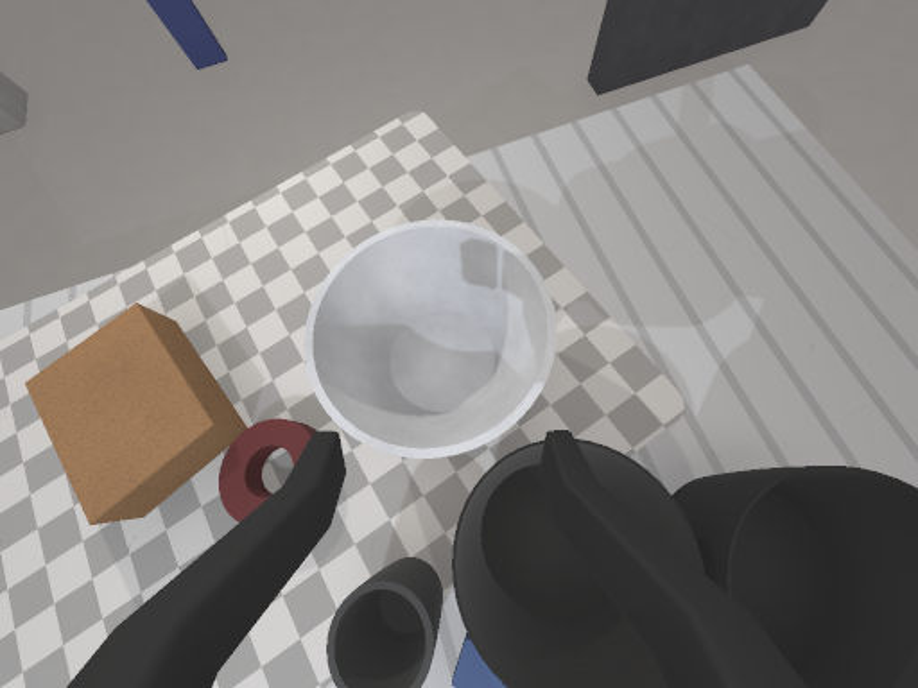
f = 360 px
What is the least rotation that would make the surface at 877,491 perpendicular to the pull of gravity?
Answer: Approximately 88°
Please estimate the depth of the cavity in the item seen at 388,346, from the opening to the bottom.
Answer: Approximately 6.6 cm
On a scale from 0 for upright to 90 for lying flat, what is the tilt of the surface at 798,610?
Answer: Approximately 90°
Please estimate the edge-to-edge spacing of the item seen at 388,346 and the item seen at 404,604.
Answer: Approximately 5.6 cm
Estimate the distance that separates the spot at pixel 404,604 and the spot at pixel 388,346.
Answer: Approximately 16.3 cm
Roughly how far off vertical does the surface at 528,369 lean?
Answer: Approximately 20°
